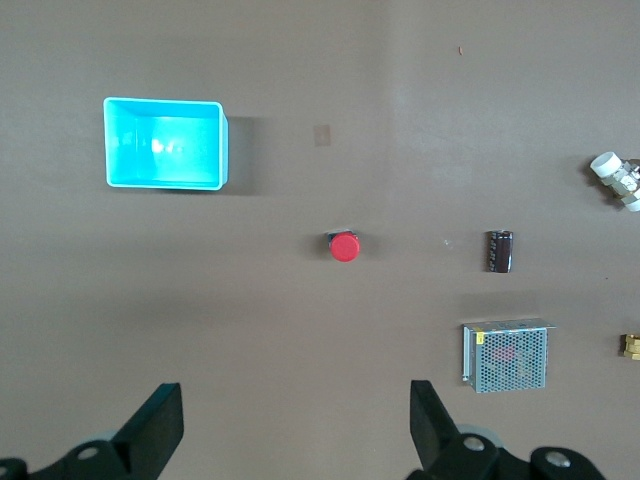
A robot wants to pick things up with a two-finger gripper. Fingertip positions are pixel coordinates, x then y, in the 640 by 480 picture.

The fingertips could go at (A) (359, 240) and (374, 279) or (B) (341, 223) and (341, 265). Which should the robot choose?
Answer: B

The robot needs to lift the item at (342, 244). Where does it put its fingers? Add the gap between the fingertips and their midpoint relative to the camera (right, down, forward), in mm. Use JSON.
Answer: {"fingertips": [[324, 255], [360, 232]], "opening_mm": 60, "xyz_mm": [27, -1, 536]}

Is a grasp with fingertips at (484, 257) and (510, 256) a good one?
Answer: Yes

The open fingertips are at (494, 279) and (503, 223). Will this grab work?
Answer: Yes

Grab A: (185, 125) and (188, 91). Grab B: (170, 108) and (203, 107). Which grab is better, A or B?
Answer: A

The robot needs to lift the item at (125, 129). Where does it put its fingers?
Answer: [[172, 96], [172, 118]]

